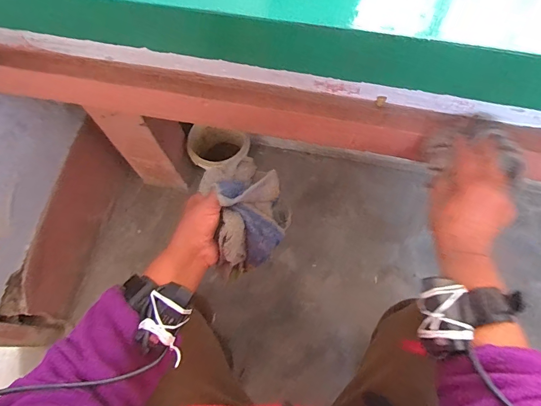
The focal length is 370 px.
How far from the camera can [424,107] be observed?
0.455 meters

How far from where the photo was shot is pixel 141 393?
0.414m

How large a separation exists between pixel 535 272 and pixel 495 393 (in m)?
0.766

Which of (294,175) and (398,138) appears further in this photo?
(294,175)

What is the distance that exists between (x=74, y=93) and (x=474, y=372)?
0.733 metres

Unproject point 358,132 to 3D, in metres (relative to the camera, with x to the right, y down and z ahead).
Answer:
(0.114, -0.092, 0.487)

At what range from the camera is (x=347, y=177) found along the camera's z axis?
1026 millimetres

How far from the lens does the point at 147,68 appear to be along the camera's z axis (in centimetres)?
48.9

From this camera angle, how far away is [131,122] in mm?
843

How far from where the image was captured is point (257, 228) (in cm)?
49.1

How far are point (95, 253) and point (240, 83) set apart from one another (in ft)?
2.259

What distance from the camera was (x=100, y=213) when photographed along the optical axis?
3.101 feet

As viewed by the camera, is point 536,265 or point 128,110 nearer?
point 128,110

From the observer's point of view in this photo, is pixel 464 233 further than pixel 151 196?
No

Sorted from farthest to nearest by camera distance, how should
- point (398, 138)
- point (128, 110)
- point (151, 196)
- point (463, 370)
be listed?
point (151, 196), point (128, 110), point (398, 138), point (463, 370)

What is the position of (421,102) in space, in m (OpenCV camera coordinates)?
(0.183, -0.121, 0.453)

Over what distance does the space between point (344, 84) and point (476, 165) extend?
175 millimetres

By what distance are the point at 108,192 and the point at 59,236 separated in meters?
0.174

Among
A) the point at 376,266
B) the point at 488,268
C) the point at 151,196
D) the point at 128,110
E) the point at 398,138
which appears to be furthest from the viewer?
the point at 151,196

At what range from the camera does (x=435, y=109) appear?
45.2 cm

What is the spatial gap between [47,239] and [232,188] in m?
0.519

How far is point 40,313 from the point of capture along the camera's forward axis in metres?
0.806

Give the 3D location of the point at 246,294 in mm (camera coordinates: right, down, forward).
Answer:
(-60, 224, 921)
